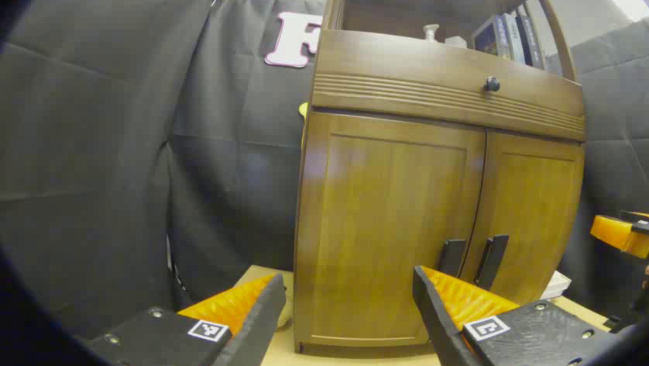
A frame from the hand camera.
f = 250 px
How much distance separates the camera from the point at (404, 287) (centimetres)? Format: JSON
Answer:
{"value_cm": 35.7}
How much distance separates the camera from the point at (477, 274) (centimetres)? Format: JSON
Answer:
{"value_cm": 33.6}
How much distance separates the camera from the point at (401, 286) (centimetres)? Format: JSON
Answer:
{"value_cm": 35.8}
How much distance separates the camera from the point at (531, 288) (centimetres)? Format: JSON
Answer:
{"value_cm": 34.6}
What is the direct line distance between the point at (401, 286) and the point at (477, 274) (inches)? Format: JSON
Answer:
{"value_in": 5.2}
